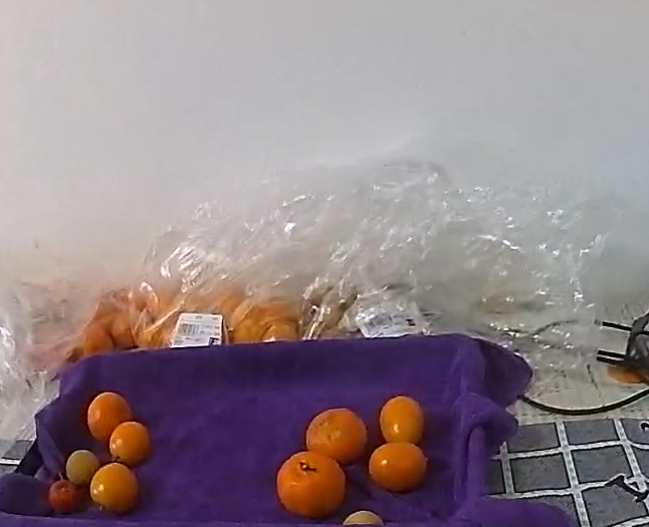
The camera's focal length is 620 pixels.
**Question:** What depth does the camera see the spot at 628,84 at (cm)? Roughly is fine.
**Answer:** 53 centimetres

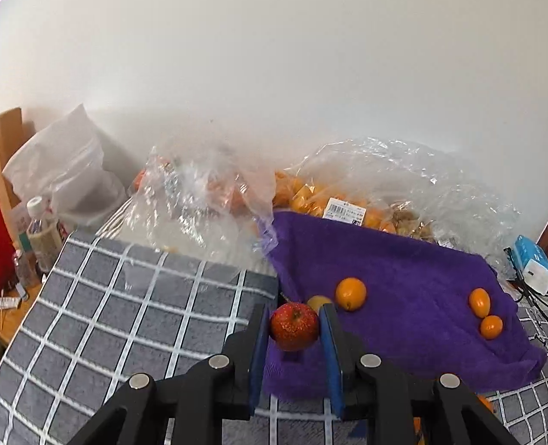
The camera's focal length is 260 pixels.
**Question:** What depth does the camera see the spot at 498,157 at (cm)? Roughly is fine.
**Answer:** 38 centimetres

